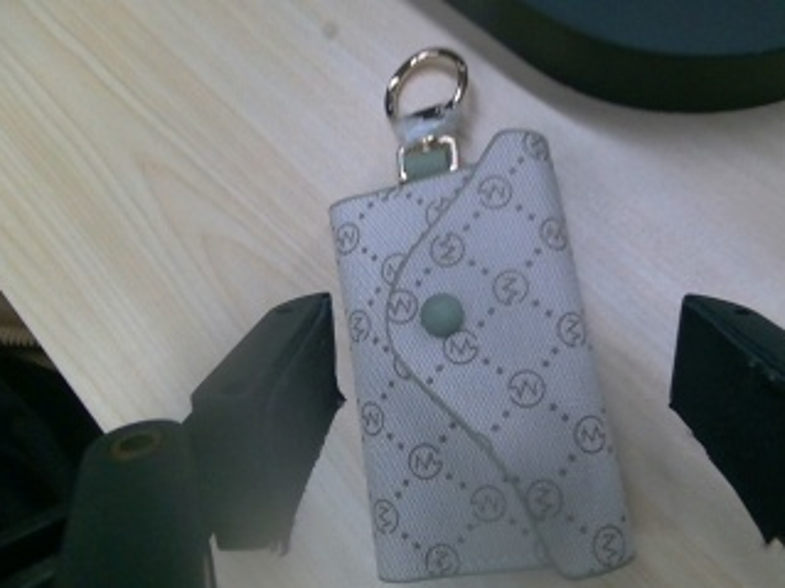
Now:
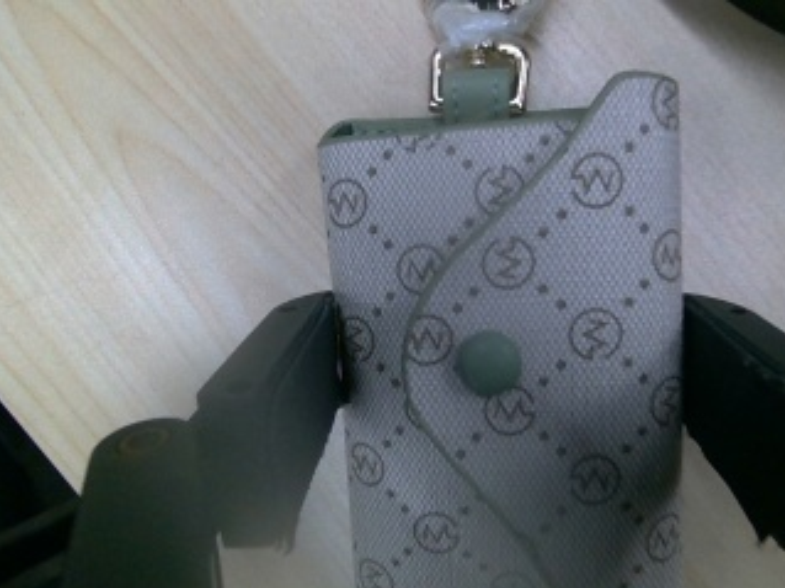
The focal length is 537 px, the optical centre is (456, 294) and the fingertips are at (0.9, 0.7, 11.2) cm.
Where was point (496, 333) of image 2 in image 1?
[445, 294]
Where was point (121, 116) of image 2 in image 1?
[206, 224]
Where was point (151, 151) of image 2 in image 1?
[224, 243]
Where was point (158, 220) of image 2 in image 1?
[227, 287]
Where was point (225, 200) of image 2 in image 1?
[271, 266]
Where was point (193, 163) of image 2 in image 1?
[251, 246]
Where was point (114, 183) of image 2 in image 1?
[199, 267]
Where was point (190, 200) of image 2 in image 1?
[248, 270]
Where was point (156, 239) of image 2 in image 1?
[225, 301]
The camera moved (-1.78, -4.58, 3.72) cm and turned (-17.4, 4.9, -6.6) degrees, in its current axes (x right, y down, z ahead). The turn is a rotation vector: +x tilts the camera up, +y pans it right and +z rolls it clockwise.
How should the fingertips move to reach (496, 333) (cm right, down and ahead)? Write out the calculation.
Match in image 1: (445, 294)
Lens distortion: small
Without the rotation = (445, 294) rotated by (17.4, -4.9, 6.6) degrees = (407, 121)
Parallax in y = 121 - 333 = -212 px
Pixels from centre = 121 - 294 = -173 px
Depth = (focal length · move down - pixels from centre · move ahead) / parallax = (537 · (-4.58) - (-173) · 3.72) / (-212) = (-2459.46 - (-643.56)) / (-212) = -1815.9 / (-212) = 8.6 cm
Right of the camera = (x - centre x) · depth / focal length = (496 - 456) · 8.6 / 537 = 0.6 cm
Down from the camera = (y - centre y) · depth / focal length = (333 - 294) · 8.6 / 537 = 0.6 cm
From the fingertips = (right, down, depth) - fingertips = (0.6, 0.6, 8.6) - (0.9, 0.7, 11.2) = (-0.3, -0.1, -2.6) cm
Would the fingertips close on that exact spot? maybe
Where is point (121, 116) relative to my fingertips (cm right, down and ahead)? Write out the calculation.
Match in image 1: (206, 224)
Lens distortion: small
Without the rotation = (206, 224) rotated by (17.4, -4.9, 6.6) degrees = (139, 0)
Parallax in y = 0 - 116 = -116 px
Pixels from centre = 0 - 294 = -294 px
Depth = (focal length · move down - pixels from centre · move ahead) / parallax = (537 · (-4.58) - (-294) · 3.72) / (-116) = (-2459.46 - (-1093.68)) / (-116) = -1365.78 / (-116) = 11.8 cm
Right of the camera = (x - centre x) · depth / focal length = (121 - 456) · 11.8 / 537 = -7.4 cm
Down from the camera = (y - centre y) · depth / focal length = (116 - 294) · 11.8 / 537 = -3.9 cm
From the fingertips = (right, down, depth) - fingertips = (-7.4, -3.9, 11.8) - (0.9, 0.7, 11.2) = (-8.3, -4.6, 0.6) cm
Would the fingertips close on that exact spot? no
